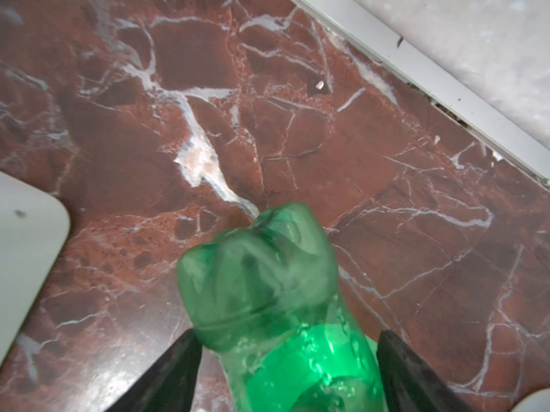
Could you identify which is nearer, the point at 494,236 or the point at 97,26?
the point at 97,26

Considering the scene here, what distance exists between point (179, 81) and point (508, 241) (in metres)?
0.220

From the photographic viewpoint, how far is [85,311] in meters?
0.121

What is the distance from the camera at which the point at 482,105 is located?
153 mm

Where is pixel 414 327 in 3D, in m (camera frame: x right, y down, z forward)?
(0.086, 0.070, 0.138)

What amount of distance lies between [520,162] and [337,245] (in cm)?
14.0

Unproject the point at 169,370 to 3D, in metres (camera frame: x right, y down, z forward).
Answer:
(-0.032, 0.047, 0.072)

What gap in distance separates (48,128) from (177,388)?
0.419 feet

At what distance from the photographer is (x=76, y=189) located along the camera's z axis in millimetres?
120

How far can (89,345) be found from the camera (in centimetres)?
12.1

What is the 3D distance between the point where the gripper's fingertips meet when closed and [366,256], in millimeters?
70

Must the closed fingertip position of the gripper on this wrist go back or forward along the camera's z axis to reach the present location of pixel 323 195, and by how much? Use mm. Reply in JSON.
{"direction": "forward", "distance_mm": 39}

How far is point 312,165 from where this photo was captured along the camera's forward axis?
0.433 feet

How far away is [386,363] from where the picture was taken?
0.272 feet

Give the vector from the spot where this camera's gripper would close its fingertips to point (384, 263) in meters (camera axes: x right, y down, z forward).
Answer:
(0.062, -0.019, 0.042)

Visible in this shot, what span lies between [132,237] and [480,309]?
0.693ft

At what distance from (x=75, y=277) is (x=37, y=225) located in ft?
0.094

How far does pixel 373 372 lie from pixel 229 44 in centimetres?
15.6

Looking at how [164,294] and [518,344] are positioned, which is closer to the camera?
[164,294]

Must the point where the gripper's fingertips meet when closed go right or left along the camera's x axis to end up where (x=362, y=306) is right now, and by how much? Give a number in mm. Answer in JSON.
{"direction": "right", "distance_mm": 48}

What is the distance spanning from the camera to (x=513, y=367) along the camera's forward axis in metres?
0.145

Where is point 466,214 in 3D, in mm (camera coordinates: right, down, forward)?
(122, 5, 141)

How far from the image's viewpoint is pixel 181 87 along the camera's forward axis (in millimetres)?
125

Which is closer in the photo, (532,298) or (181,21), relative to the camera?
(181,21)

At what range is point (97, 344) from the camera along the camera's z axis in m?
0.122
